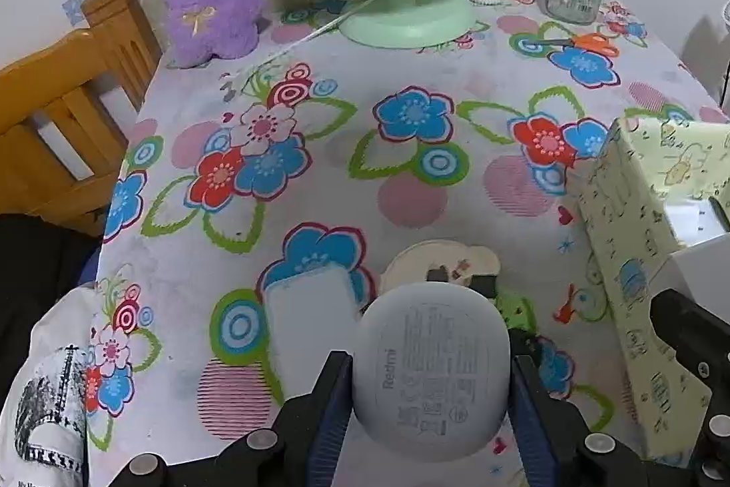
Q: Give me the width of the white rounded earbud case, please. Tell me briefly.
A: Around 4.3 centimetres across.
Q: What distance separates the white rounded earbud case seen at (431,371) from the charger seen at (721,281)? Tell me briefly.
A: roughly 10.7 centimetres
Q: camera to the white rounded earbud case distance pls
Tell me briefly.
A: Somewhere near 10.8 centimetres.
